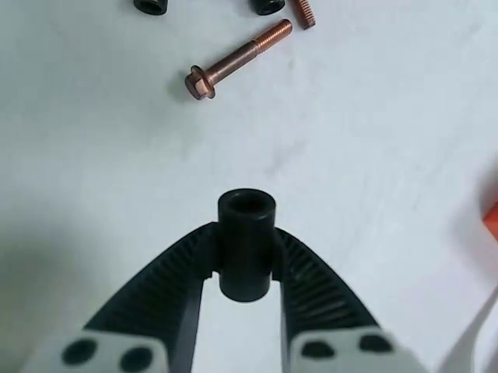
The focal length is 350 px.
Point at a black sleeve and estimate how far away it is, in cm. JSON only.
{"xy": [247, 234], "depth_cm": 12.2}
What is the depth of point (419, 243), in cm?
24.6
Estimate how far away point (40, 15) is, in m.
0.186
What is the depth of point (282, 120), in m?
0.220
